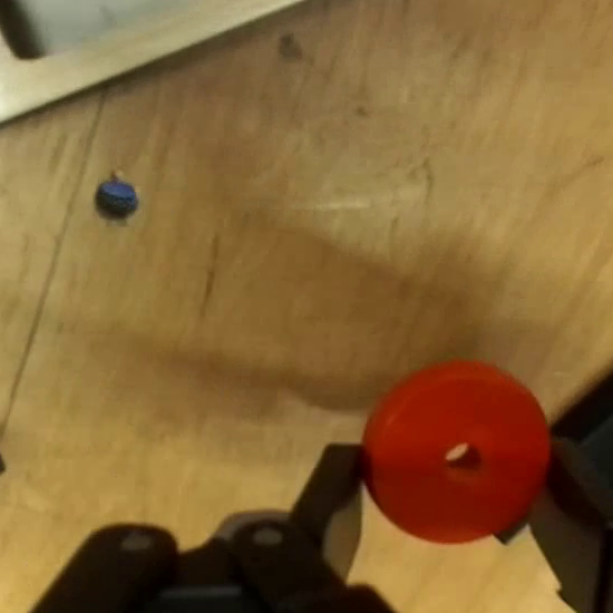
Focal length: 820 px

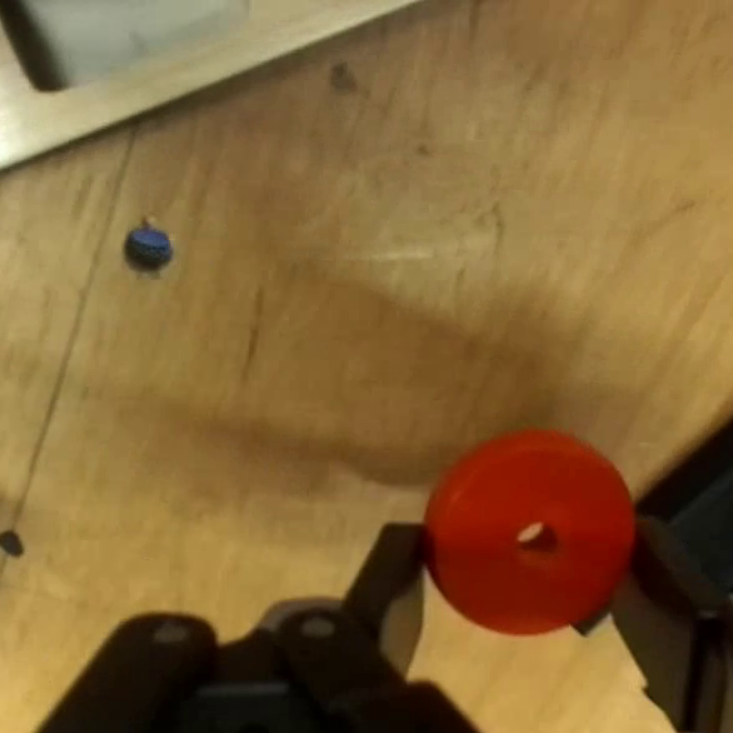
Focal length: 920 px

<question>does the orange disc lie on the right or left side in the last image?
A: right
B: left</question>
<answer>A</answer>
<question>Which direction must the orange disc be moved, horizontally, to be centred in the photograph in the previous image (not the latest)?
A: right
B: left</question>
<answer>B</answer>
